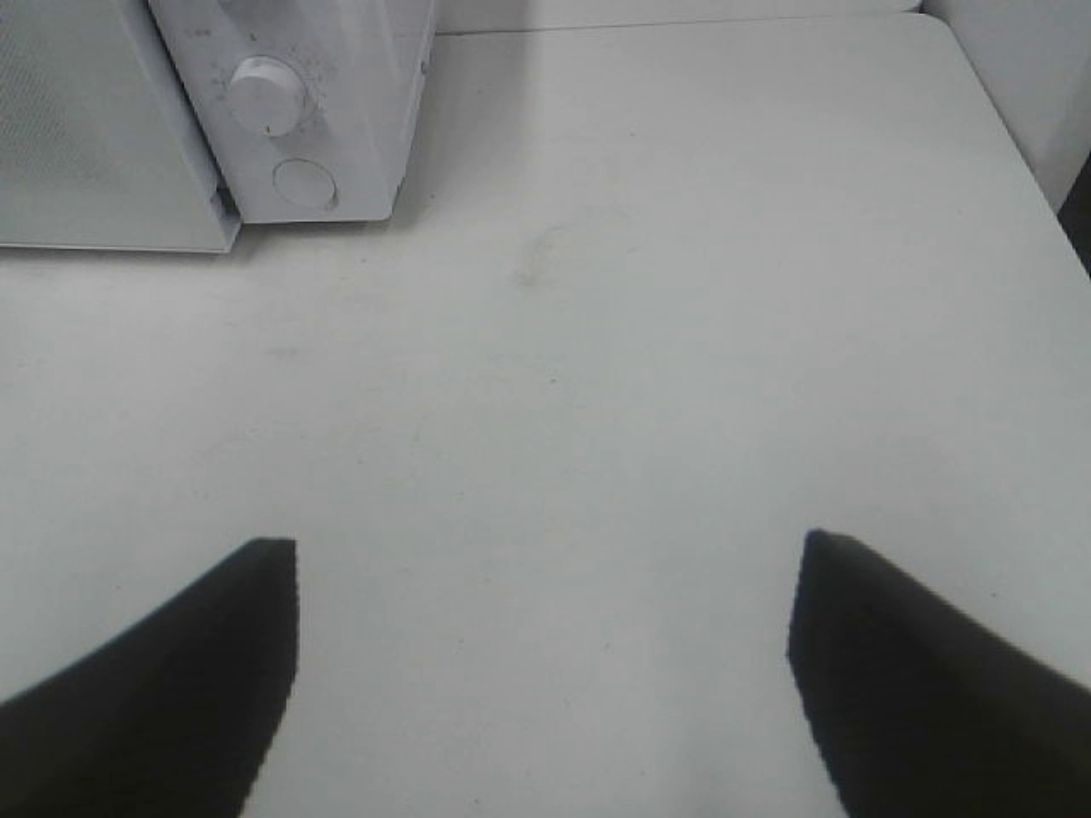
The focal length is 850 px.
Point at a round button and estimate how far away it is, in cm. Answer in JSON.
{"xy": [266, 92], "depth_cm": 43.2}
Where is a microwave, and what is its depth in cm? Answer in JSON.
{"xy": [167, 123], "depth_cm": 46.6}
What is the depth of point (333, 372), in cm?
46.7
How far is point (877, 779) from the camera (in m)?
0.097
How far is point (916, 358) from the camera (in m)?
0.452
